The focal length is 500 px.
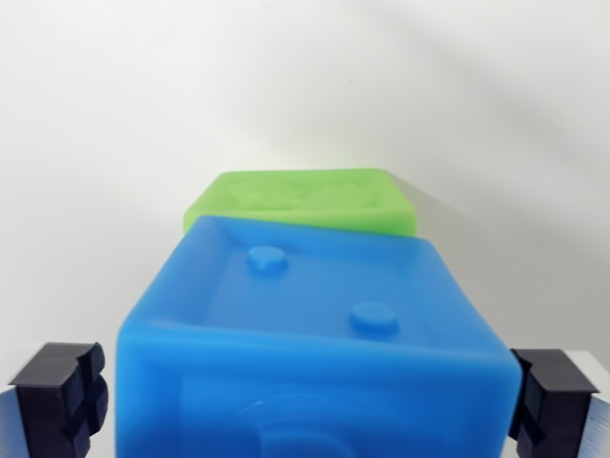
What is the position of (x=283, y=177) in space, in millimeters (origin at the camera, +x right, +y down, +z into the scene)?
(-7, -16, 154)

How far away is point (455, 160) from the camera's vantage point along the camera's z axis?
161 mm

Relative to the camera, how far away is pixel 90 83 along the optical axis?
15.6 cm

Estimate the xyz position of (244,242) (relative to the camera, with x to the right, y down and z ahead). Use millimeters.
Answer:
(-12, 3, 102)

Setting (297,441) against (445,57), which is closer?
(297,441)

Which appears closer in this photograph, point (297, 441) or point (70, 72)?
point (297, 441)

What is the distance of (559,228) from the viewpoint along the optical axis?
0.168 m

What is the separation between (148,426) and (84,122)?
0.385ft

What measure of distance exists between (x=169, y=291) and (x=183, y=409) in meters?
0.017

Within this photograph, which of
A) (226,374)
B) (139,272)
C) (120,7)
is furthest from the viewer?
(139,272)

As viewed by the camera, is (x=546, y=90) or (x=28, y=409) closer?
(x=28, y=409)

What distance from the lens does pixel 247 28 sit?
0.496 feet

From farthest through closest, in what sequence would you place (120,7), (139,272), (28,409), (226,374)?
1. (139,272)
2. (120,7)
3. (28,409)
4. (226,374)

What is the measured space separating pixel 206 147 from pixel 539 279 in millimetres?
121

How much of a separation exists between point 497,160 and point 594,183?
0.033 metres

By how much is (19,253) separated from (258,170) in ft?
0.279

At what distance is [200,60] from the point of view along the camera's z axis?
154 millimetres

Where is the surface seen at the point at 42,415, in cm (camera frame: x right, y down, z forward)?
(-4.6, 3.3, 9.0)

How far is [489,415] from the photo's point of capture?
0.239ft

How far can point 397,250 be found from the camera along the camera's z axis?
0.108 metres

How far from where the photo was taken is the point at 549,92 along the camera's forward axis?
0.155 meters

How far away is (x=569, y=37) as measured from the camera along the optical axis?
0.151 m

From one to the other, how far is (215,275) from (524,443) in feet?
0.220
